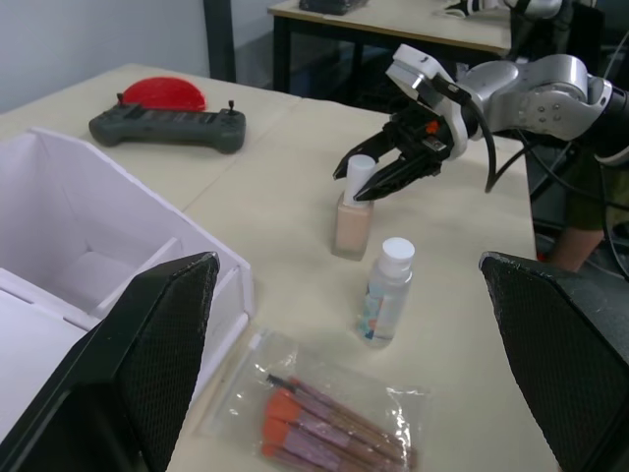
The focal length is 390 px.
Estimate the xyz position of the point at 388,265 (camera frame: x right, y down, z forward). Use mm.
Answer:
(53, 22, 274)

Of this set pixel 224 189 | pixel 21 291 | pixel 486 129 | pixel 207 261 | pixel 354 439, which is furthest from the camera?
pixel 224 189

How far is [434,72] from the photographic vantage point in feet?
1.037

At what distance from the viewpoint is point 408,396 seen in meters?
0.289

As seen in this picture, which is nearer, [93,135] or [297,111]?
[93,135]

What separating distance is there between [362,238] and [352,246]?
14 millimetres

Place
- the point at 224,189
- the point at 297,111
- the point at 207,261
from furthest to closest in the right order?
the point at 297,111 → the point at 224,189 → the point at 207,261

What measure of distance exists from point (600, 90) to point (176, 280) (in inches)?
15.88

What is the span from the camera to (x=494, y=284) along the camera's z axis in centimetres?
9.4

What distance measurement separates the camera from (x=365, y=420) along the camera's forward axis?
272mm

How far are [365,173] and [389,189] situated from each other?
2.9 centimetres

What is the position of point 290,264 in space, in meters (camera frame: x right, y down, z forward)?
(-0.024, 0.031, 0.391)

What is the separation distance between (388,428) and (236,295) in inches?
5.76

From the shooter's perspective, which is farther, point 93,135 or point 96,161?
point 93,135

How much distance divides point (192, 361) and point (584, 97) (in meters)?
0.390

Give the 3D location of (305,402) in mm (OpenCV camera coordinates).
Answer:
(-6, 122, 277)

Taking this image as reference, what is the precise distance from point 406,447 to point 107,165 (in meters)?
0.293

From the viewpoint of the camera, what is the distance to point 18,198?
0.289 m

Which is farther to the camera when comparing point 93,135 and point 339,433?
point 93,135

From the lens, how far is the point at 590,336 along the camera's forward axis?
0.202 ft

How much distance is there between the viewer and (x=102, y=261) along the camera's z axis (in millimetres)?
350

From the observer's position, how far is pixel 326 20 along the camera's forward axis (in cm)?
122.1

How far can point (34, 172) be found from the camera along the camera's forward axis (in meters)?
0.295
